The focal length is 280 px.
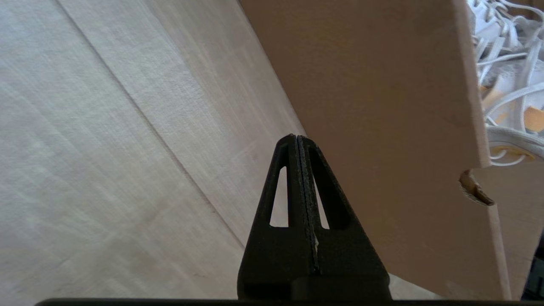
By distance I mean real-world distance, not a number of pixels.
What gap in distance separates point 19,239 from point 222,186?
3.99 inches

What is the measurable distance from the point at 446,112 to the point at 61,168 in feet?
0.621

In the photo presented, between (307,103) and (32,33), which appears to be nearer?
(32,33)

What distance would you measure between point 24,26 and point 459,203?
0.793 ft

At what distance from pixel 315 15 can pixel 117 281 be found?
18.0 cm

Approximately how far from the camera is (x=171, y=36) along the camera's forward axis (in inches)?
6.13

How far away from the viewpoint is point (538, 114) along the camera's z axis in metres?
0.216

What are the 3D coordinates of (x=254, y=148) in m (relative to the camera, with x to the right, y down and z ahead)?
(-0.012, -0.006, 0.196)

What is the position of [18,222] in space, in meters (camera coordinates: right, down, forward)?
(-0.111, 0.029, 0.121)

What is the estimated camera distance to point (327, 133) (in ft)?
0.678

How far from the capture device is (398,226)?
0.721 ft

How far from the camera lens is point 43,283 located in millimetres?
128

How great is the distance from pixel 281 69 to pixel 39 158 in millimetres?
148

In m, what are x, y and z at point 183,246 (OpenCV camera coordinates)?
(-0.054, 0.055, 0.168)

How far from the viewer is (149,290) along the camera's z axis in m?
0.157

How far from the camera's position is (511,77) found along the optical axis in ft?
0.738

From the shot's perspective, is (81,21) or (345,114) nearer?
(81,21)

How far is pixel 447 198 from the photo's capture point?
0.171m

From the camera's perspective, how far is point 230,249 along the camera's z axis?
18.9 centimetres

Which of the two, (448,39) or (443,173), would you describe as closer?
(448,39)

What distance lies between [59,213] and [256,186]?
0.114 m
